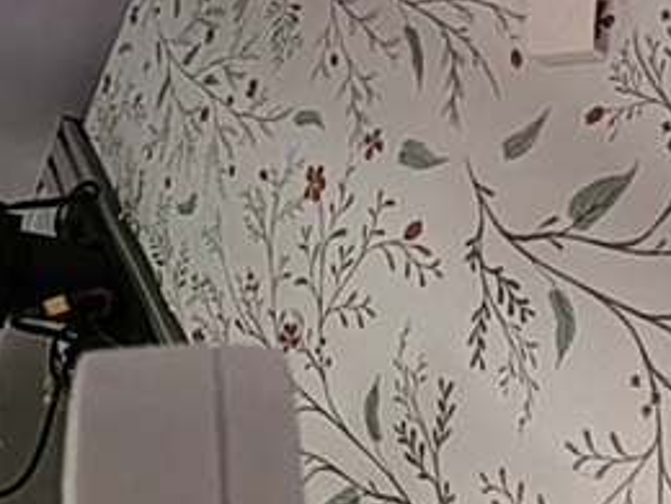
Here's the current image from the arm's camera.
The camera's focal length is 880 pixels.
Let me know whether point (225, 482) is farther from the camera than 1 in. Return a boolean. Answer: true
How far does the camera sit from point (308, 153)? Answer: 453 mm
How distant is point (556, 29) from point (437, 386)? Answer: 144 mm
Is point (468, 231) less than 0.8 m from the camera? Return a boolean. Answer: true
